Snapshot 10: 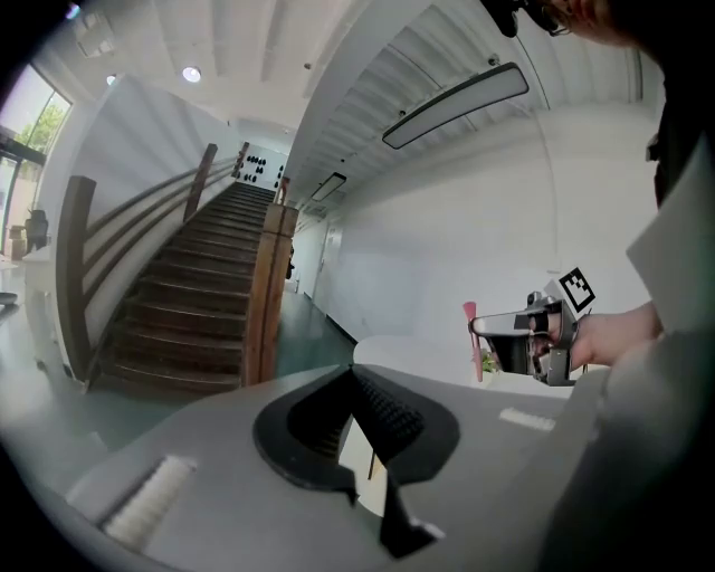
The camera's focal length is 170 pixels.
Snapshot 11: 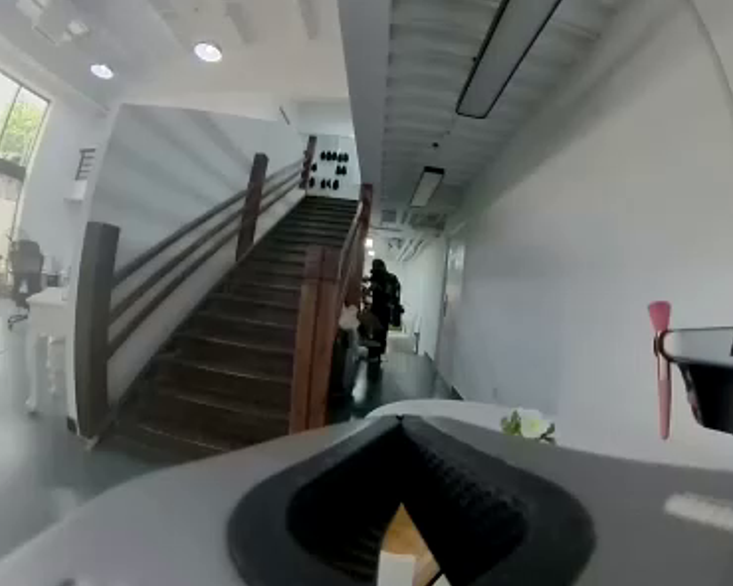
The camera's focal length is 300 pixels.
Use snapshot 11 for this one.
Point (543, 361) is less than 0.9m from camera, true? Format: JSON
{"value": false}
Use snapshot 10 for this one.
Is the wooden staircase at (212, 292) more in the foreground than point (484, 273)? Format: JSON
{"value": false}
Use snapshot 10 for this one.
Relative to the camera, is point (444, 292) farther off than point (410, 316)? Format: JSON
{"value": false}
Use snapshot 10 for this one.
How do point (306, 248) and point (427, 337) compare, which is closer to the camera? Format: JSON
{"value": "point (427, 337)"}
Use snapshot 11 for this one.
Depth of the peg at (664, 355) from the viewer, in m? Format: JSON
{"value_m": 0.17}
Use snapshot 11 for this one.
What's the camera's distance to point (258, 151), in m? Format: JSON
{"value_m": 3.51}
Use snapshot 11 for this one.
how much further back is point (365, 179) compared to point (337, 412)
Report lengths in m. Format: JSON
{"value_m": 0.73}
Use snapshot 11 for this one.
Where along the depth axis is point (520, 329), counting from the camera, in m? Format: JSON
{"value_m": 1.91}
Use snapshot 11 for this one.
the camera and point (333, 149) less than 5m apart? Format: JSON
{"value": false}
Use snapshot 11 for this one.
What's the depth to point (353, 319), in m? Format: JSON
{"value_m": 2.96}
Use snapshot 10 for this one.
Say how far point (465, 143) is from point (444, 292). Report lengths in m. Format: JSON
{"value_m": 1.48}
